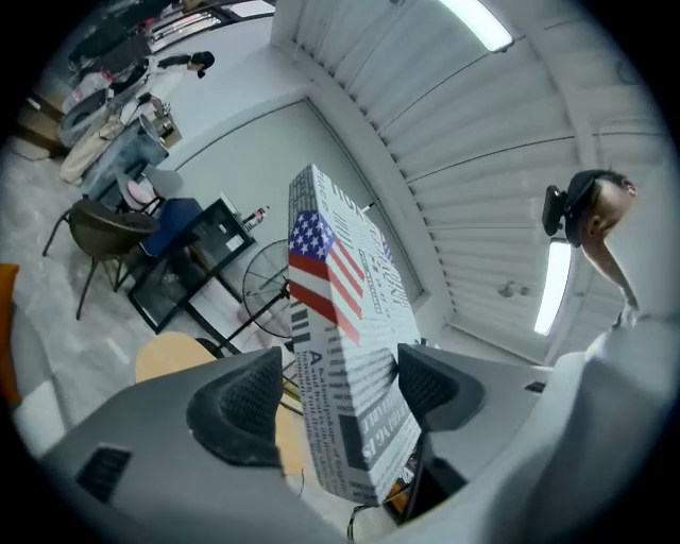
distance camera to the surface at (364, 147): 172 cm.
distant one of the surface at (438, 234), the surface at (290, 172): The surface at (438, 234).
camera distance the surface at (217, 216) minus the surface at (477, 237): -74 cm.
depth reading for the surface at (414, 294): 270 cm.
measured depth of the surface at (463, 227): 171 cm.
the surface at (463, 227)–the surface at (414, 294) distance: 143 cm.
